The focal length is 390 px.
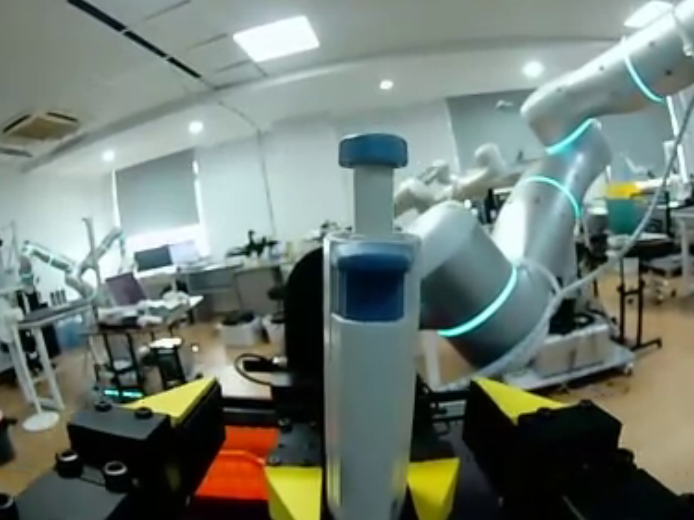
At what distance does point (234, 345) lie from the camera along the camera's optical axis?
148.52 inches

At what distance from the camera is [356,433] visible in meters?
0.09

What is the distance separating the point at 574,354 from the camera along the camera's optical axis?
5.891ft

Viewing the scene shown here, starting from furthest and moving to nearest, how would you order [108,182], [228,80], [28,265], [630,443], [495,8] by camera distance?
[108,182]
[228,80]
[495,8]
[28,265]
[630,443]

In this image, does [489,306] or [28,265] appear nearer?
[489,306]

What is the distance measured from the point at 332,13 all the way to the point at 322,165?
105.64 inches

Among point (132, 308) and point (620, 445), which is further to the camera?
point (132, 308)

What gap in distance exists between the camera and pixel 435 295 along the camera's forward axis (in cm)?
33.4

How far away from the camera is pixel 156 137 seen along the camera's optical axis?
4463 mm

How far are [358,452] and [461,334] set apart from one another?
27.7 cm

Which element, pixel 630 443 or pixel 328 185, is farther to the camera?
pixel 328 185

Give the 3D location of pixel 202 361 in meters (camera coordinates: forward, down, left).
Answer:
(3.370, 0.951, 1.319)

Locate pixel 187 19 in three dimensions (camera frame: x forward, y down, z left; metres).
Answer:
(2.148, -1.625, 1.085)

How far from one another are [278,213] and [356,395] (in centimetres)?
530.1

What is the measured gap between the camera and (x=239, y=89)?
3534 millimetres

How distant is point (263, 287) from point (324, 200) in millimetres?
1704

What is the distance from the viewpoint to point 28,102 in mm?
2424

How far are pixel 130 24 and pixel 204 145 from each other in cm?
327.8

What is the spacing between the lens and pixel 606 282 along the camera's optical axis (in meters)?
3.45

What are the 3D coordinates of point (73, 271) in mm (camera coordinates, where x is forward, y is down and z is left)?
(2293, 107, 1931)

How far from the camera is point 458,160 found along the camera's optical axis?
5.08 metres

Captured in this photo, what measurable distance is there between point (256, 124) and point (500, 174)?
13.630ft

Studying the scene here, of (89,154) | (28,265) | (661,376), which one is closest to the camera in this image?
(661,376)
